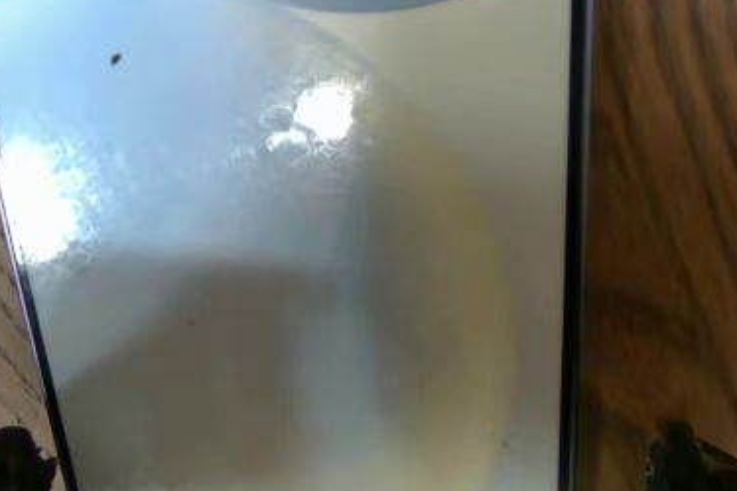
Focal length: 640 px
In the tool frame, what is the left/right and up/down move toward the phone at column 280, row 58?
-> Left by 8 millimeters; up by 58 millimeters.
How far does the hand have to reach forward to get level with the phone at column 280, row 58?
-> 7 millimeters.
